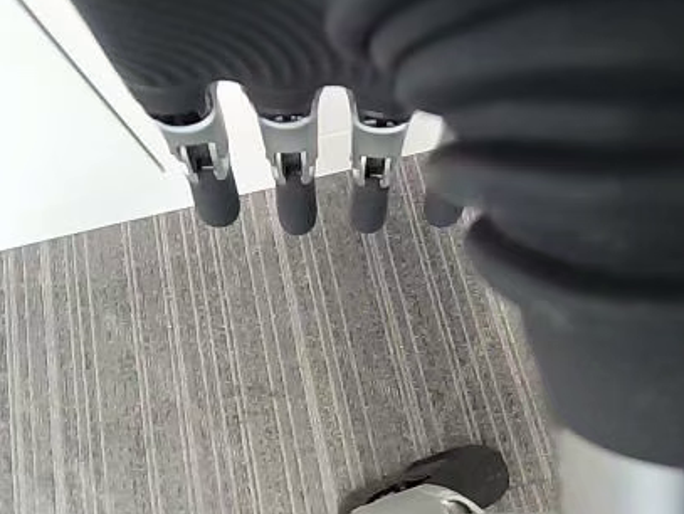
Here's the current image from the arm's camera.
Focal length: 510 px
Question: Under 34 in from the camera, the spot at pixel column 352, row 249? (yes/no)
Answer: Yes.

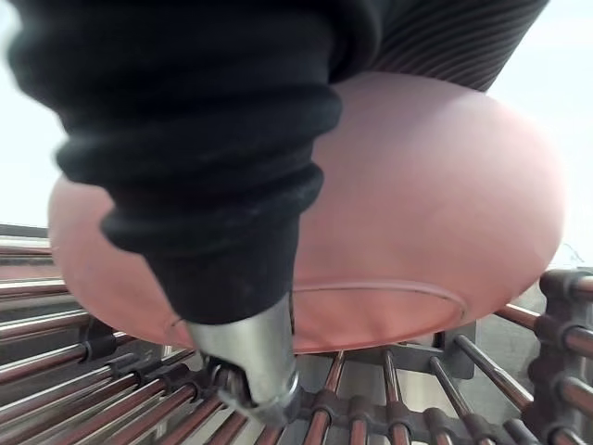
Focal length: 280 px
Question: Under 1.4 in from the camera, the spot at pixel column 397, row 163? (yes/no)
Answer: No.

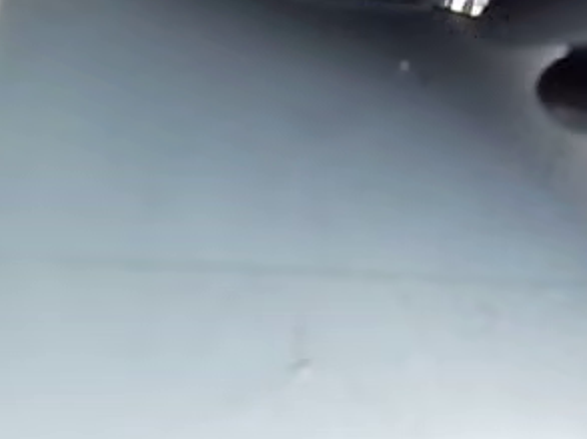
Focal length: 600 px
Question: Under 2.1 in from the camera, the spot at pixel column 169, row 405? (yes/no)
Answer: No.

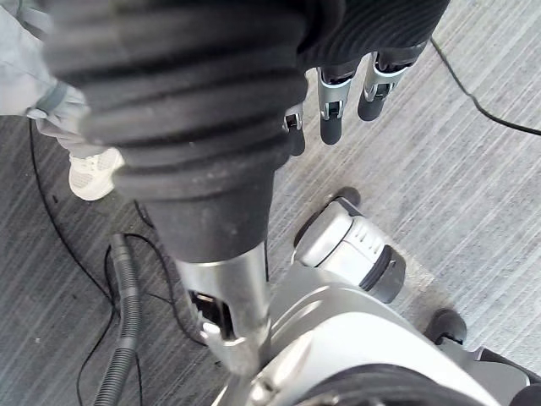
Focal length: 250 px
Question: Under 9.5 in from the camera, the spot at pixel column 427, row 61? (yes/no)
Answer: No.

